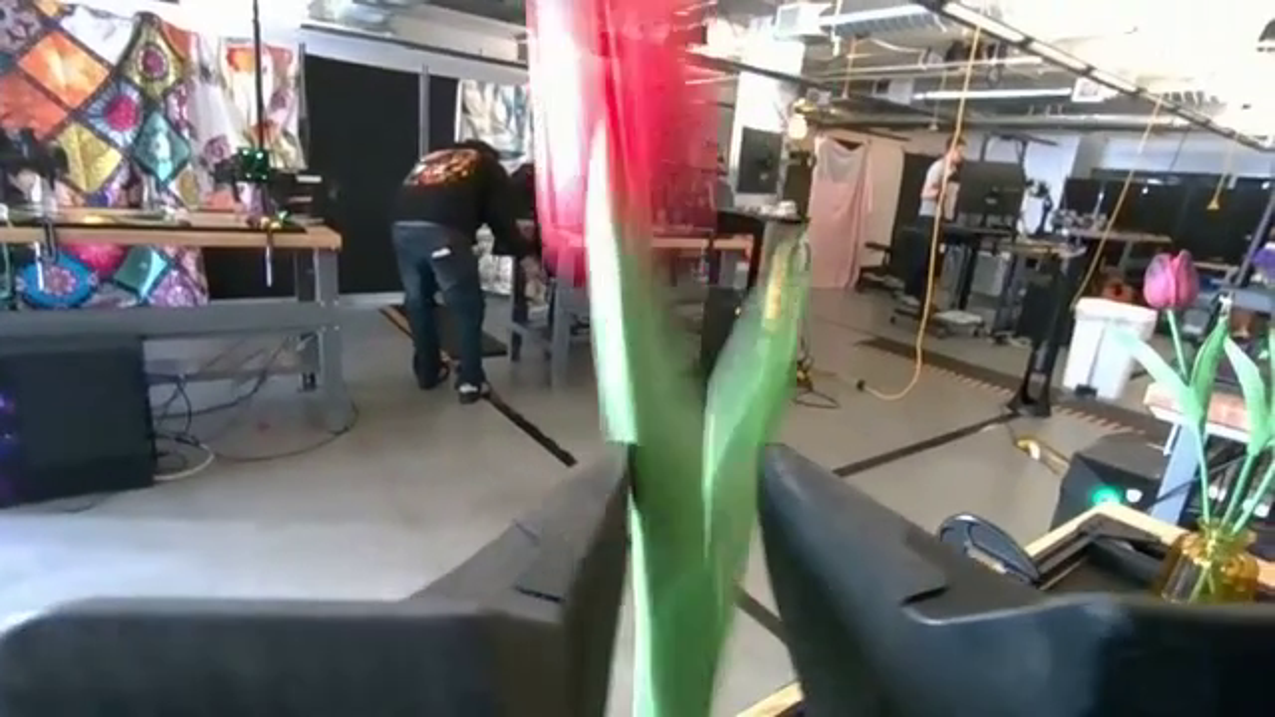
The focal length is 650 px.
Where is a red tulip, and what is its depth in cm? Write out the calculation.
Position in the image: (1170, 281)
Edges: (1171, 255), (1171, 309)
Size in the image = 309 - 255 = 54 px
True size ~ 4.5 cm
Depth = focal length * true size / size in the image = 650 * 4.5 / 54 = 54.2 cm
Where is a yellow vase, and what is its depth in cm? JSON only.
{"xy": [1210, 564], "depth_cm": 51.9}
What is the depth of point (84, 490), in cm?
221.7
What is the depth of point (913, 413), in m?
3.790
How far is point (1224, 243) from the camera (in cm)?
444.7
